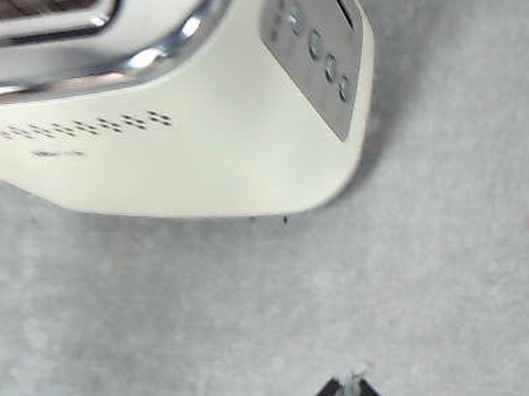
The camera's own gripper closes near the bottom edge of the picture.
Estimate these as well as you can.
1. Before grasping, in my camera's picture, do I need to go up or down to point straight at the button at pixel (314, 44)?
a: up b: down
a
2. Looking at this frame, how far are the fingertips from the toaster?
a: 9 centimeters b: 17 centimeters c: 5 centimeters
b
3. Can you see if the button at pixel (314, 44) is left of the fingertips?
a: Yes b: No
a
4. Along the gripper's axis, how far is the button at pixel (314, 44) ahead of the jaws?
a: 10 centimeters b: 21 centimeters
b
